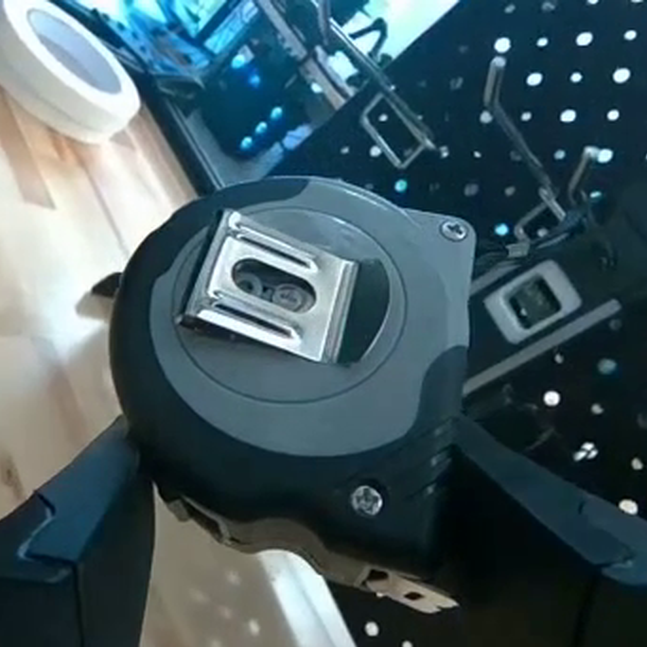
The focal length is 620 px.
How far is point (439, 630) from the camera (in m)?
0.274
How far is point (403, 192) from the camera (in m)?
0.313
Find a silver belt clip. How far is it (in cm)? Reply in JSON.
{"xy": [275, 284], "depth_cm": 9.5}
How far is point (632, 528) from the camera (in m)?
0.066
